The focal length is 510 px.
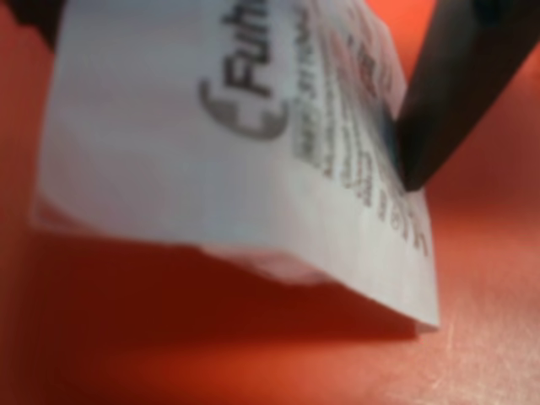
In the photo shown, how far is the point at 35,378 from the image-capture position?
10.1 centimetres

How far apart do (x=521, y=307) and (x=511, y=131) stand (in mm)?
41

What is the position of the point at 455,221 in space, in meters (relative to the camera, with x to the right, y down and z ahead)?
(0.040, 0.005, 0.112)

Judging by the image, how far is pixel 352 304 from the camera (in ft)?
0.346

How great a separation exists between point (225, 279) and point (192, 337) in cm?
1.3

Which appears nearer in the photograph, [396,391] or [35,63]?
[396,391]

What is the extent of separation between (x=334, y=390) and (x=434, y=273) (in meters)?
0.031

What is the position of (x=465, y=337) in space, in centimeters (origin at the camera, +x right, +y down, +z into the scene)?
(3.8, 2.8, 10.2)

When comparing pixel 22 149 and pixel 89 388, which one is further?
pixel 22 149

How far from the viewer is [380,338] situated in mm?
102

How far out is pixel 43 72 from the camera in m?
0.131

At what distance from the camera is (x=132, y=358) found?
0.336 feet

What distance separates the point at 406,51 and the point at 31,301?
104 mm

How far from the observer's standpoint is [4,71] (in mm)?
132

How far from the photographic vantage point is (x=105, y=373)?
0.332 ft

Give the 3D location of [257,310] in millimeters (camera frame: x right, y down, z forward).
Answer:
(-3, 23, 106)

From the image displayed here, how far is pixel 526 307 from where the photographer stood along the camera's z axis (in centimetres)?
10.4

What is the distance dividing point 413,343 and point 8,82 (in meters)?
0.114

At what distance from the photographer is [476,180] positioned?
116mm

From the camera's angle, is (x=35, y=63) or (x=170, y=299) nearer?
(x=170, y=299)

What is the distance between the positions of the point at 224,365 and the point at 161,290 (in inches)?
0.80
